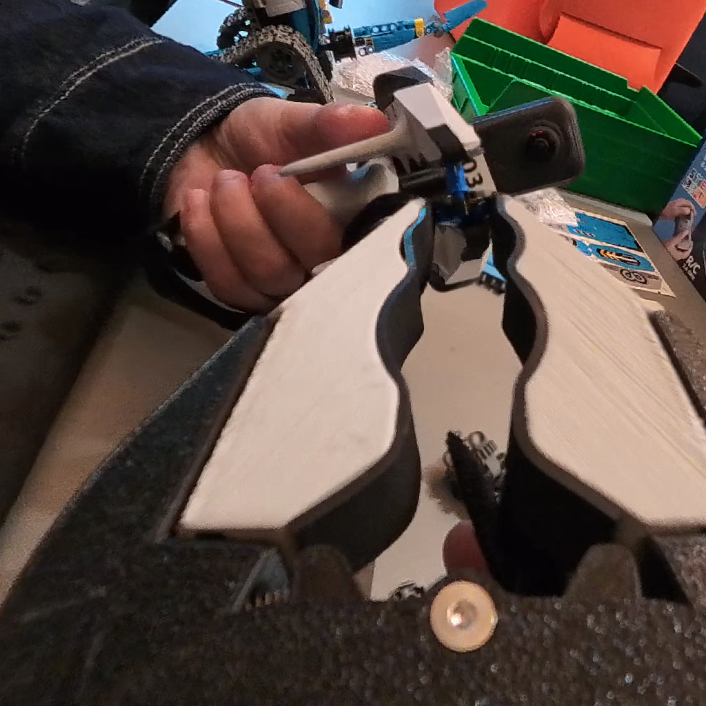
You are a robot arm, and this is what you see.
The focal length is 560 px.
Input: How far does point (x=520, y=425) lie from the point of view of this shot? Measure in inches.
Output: 2.9
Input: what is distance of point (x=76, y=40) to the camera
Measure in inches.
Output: 11.5
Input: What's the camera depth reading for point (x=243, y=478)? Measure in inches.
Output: 3.0
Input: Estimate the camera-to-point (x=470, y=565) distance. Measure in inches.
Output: 9.3
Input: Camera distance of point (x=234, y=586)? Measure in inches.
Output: 2.6
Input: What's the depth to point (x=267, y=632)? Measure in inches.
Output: 2.3
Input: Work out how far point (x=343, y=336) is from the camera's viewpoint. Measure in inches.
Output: 3.6
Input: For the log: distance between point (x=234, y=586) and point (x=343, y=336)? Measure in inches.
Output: 1.5
